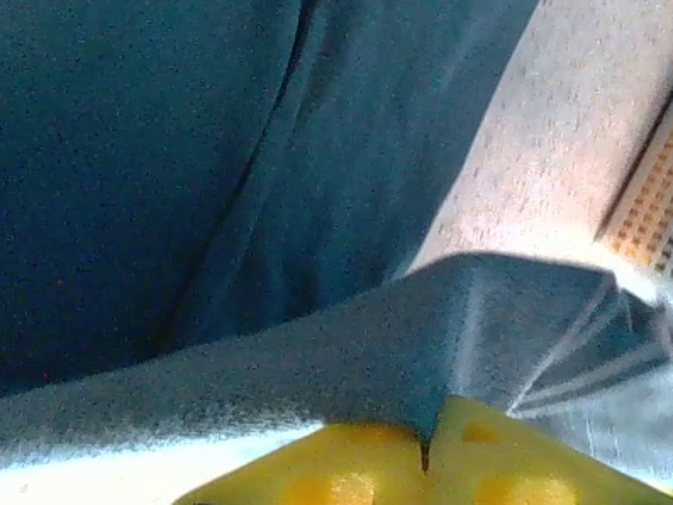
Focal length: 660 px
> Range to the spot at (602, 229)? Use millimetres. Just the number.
542
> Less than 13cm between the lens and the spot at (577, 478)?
yes
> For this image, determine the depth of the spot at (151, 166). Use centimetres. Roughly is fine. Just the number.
22
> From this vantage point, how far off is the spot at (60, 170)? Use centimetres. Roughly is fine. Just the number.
20
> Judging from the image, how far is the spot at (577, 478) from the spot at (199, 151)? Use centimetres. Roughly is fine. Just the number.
18
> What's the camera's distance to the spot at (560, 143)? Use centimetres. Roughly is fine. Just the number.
42
